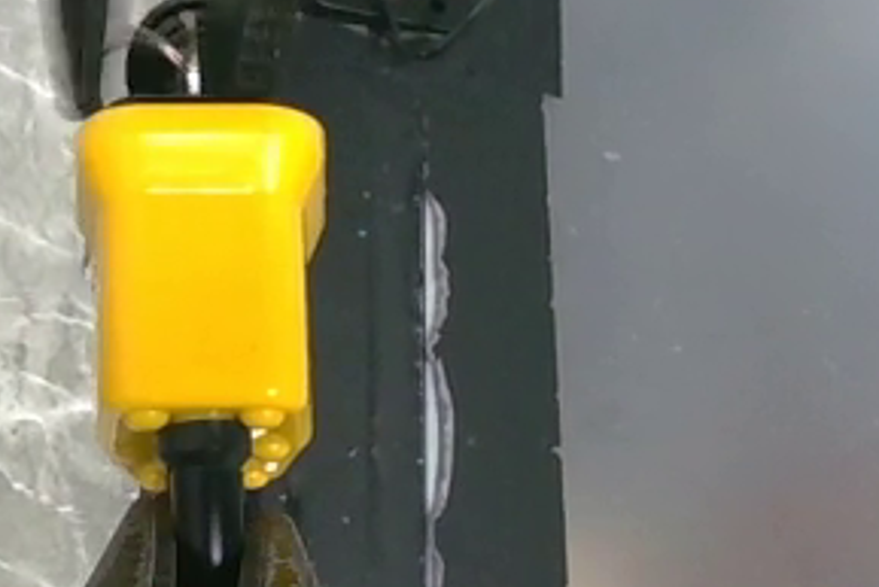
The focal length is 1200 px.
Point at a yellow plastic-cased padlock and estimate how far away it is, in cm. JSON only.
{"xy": [202, 193], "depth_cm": 12.8}
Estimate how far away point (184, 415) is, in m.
0.126
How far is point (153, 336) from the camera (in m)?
0.124
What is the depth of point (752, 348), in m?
0.480
